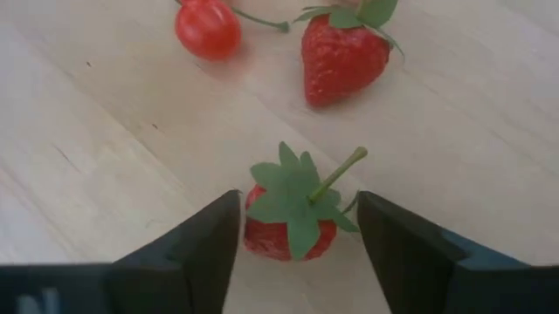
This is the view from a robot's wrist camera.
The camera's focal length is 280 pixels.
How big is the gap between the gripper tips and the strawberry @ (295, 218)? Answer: About 1.7 centimeters.
